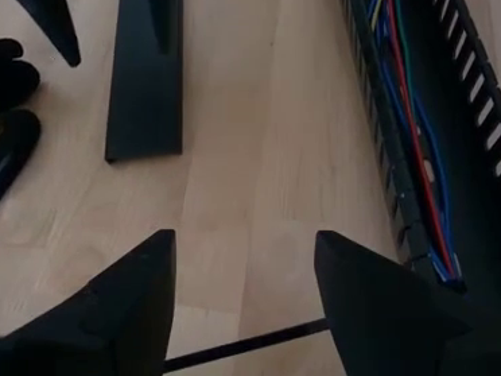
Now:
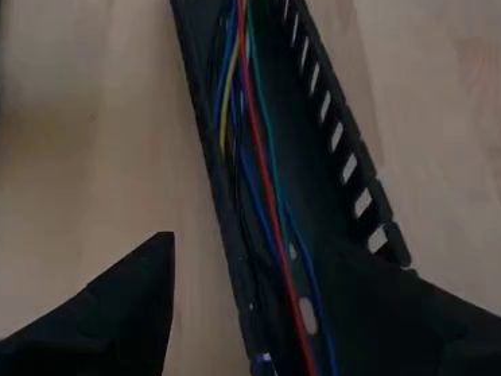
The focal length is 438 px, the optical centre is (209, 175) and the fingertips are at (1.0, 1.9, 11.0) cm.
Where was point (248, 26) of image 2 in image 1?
out of view
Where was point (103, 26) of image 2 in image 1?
out of view
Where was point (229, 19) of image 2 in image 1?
out of view
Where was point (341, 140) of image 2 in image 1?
[472, 66]
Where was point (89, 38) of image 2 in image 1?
out of view
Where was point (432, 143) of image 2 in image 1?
out of view
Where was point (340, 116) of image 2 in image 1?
[472, 47]
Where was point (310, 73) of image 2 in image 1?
[449, 20]
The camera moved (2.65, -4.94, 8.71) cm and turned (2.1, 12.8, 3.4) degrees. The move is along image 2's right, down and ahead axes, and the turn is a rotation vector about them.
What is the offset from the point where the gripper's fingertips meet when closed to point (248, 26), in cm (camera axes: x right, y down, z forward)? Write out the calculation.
Match in image 1: out of view, so can't triangulate
Depth ≈ 21.6 cm
Right of the camera = (x - centre x) · depth / focal length = (248 - 209) · 21.6 / 438 = 1.9 cm
Down from the camera = (y - centre y) · depth / focal length = (26 - 175) · 21.6 / 438 = -7.3 cm
From the fingertips = (right, down, depth) - fingertips = (1.9, -7.3, 21.6) - (1.0, 1.9, 11.0) = (0.9, -9.2, 10.6) cm
Is that point where the fingertips would close? no
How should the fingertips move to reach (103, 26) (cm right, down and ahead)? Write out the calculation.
Match in image 1: out of view, so can't triangulate
Depth ≈ 23.5 cm
Right of the camera = (x - centre x) · depth / focal length = (103 - 209) · 23.5 / 438 = -5.7 cm
Down from the camera = (y - centre y) · depth / focal length = (26 - 175) · 23.5 / 438 = -8.0 cm
From the fingertips = (right, down, depth) - fingertips = (-5.7, -8.0, 23.5) - (1.0, 1.9, 11.0) = (-6.7, -9.9, 12.5) cm
Is that point where the fingertips would close? no
